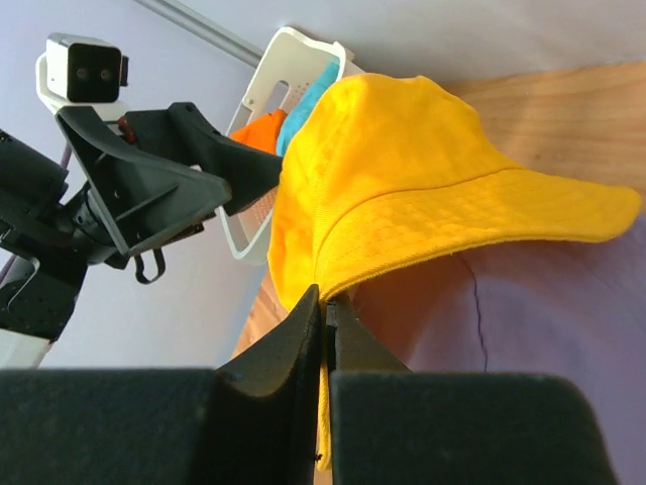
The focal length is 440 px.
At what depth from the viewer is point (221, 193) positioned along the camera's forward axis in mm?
258

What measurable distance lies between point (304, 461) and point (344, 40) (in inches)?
24.99

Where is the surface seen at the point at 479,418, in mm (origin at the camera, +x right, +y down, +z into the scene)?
(12, 13, 31)

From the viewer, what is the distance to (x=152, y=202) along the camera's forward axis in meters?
0.276

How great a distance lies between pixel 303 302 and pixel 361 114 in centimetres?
10.2

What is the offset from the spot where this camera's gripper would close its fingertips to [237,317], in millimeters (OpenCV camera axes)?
(-188, 146, 818)

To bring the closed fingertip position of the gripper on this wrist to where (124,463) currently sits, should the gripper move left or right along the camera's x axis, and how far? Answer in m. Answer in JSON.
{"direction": "left", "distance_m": 0.016}

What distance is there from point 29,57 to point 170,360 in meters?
0.613

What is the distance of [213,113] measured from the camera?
858 mm

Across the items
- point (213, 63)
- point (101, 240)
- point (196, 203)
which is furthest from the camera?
point (213, 63)

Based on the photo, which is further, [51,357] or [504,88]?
[51,357]

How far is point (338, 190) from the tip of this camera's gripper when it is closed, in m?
0.049

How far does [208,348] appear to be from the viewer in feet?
3.159

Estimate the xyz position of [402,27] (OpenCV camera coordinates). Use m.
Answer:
(0.094, -0.254, 0.504)

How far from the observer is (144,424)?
3.2 centimetres

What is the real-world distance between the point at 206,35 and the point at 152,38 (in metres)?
0.093

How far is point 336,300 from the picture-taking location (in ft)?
0.419

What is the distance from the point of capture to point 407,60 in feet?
1.923

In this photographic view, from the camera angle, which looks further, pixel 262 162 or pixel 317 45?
pixel 317 45

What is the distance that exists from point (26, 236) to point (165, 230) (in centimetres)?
16.0

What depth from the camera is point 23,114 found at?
0.742 m

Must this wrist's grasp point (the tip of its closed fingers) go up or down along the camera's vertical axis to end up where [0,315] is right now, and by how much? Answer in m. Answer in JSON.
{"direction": "down", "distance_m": 0.042}

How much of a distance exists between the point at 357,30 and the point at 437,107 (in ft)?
1.405

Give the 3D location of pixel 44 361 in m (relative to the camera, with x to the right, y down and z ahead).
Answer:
(-0.529, 0.226, 0.852)

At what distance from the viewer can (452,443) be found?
0.100 ft

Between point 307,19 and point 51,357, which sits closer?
point 307,19

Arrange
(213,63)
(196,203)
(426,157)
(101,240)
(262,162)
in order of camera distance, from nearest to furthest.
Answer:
1. (426,157)
2. (196,203)
3. (262,162)
4. (101,240)
5. (213,63)
